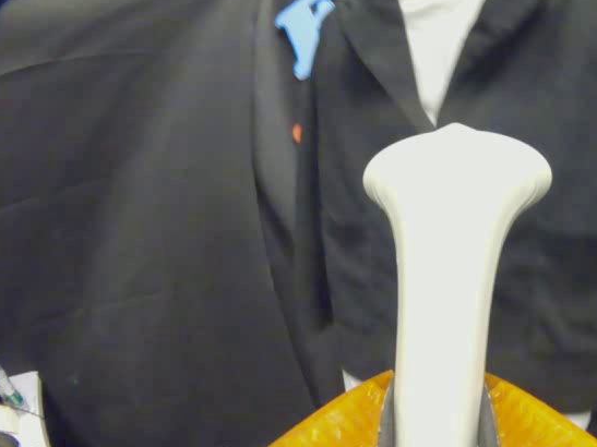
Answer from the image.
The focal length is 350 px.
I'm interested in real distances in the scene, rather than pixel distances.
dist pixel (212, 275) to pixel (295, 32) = 82.3 centimeters
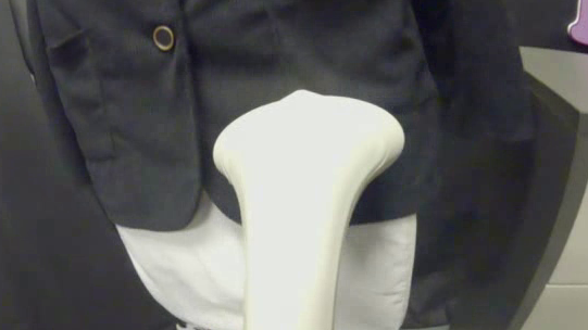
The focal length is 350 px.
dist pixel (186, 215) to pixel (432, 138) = 24.2 centimeters
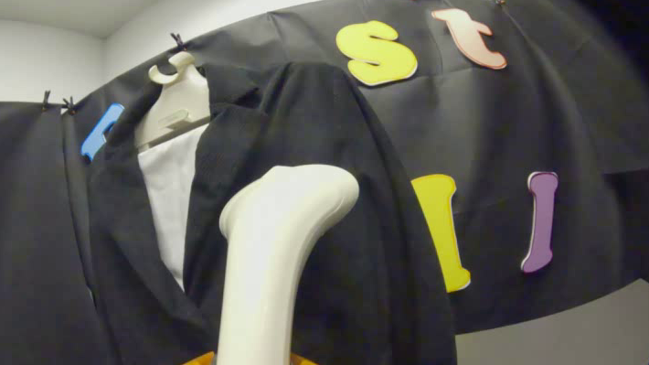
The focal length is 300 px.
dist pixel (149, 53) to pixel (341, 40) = 135.5 centimeters
